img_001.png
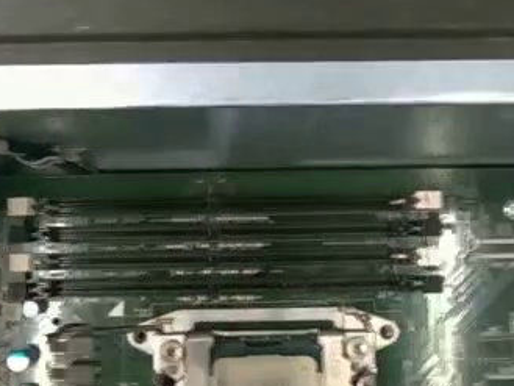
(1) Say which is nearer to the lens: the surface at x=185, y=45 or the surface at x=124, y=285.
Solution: The surface at x=185, y=45
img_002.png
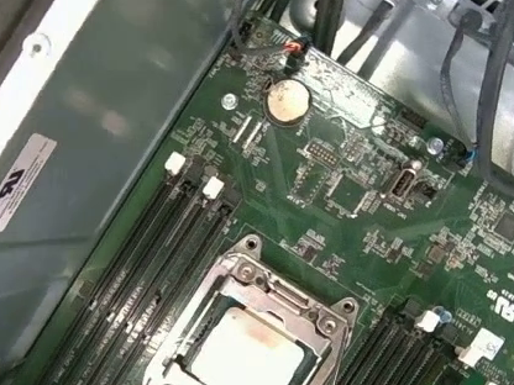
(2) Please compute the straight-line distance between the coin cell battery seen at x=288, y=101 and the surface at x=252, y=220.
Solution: About 58 millimetres
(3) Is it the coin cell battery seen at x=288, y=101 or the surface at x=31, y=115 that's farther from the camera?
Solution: The coin cell battery seen at x=288, y=101
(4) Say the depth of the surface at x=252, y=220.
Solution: About 237 millimetres
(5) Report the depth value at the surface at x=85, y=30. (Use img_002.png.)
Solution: About 93 millimetres
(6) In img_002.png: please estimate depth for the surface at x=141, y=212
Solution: About 232 millimetres
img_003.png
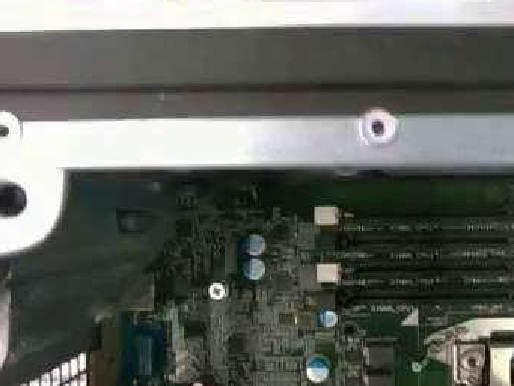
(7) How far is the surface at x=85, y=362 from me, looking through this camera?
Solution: About 195 millimetres
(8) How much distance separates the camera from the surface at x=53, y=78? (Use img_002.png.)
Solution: About 92 millimetres
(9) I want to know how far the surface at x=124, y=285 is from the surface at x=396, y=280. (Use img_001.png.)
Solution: About 103 millimetres
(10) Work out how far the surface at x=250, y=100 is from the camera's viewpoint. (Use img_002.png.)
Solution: About 241 millimetres
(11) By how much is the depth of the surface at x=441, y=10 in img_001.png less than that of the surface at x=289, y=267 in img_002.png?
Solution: 143 millimetres
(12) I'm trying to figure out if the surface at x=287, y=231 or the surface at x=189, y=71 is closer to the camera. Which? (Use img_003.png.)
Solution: The surface at x=189, y=71
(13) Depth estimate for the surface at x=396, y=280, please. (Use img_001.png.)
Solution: About 239 millimetres
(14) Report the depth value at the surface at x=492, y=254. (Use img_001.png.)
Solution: About 246 millimetres
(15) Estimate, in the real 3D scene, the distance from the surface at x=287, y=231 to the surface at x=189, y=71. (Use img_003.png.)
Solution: About 151 millimetres
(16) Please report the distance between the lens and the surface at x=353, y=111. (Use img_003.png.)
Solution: About 78 millimetres
